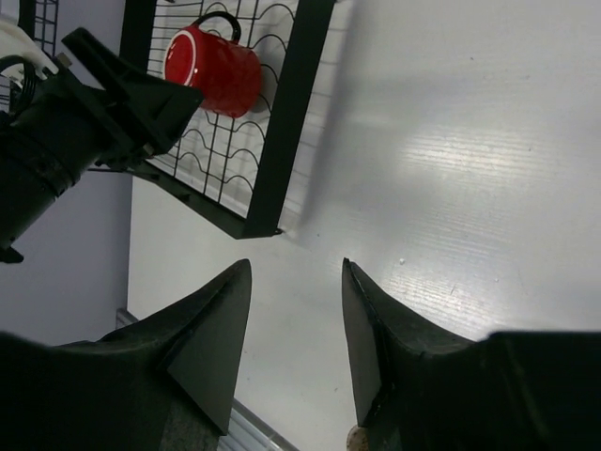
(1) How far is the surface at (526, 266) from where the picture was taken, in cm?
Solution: 29.2 cm.
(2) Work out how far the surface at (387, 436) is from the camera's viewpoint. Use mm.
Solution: 72 mm.
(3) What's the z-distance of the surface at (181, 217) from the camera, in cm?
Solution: 63.2 cm.
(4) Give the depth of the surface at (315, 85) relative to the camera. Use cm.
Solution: 42.5 cm.
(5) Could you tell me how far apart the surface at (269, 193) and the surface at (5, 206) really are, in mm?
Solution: 236 mm.
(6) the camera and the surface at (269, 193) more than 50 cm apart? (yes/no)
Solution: No.
